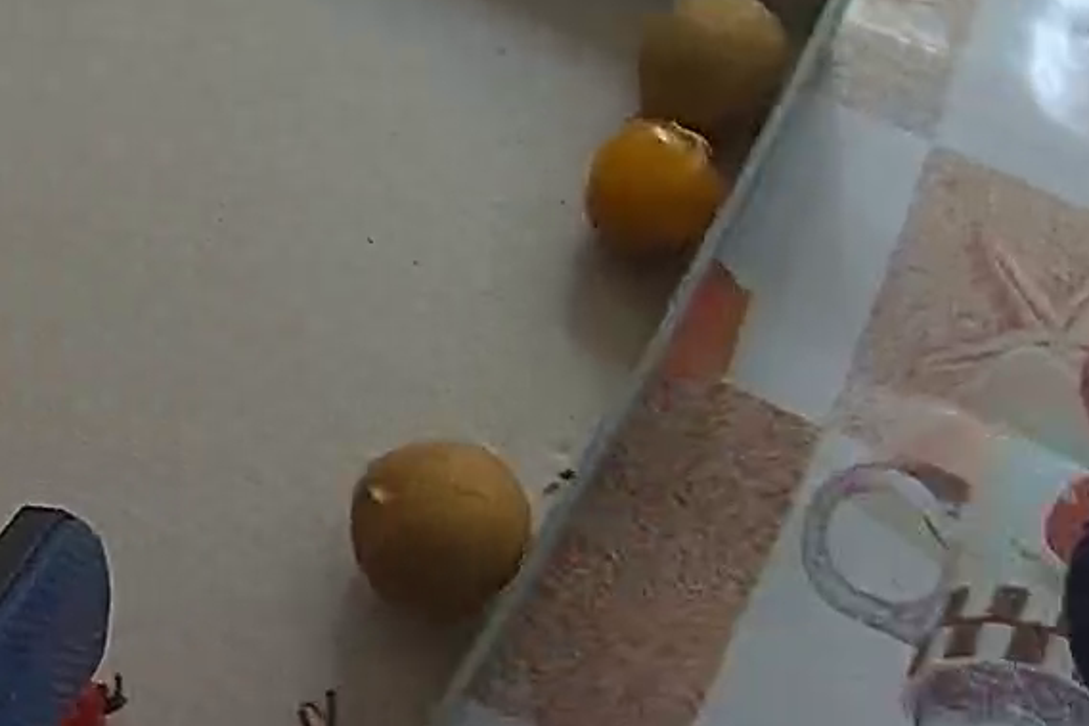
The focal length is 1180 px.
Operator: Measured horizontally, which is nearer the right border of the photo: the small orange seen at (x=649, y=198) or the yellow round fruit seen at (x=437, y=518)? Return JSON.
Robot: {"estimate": "the small orange"}
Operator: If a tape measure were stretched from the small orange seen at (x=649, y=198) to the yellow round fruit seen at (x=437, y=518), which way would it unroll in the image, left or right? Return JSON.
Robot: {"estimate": "left"}
